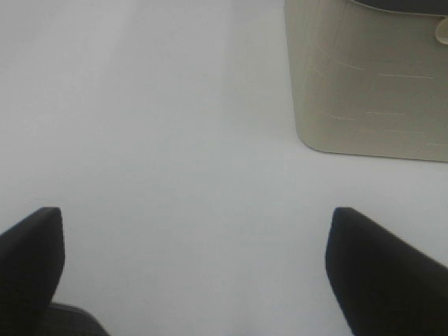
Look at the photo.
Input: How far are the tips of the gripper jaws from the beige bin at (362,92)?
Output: 0.293 m.
